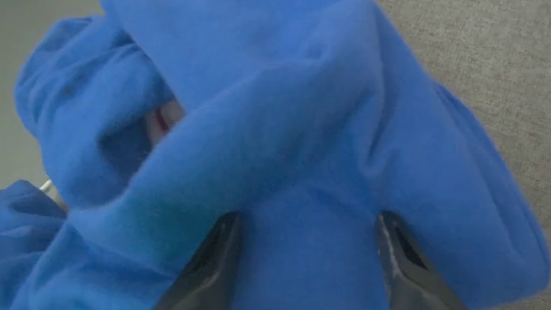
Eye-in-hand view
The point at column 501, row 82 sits 15 cm from the camera.
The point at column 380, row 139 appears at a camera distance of 10 cm.
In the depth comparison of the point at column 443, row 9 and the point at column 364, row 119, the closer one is the point at column 364, row 119.
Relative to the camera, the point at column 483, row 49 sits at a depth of 16 cm.
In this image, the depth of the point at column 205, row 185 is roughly 9 cm.
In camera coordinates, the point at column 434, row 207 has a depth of 9 cm.
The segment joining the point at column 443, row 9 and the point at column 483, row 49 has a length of 3 cm.
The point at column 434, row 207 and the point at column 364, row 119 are 3 cm apart.
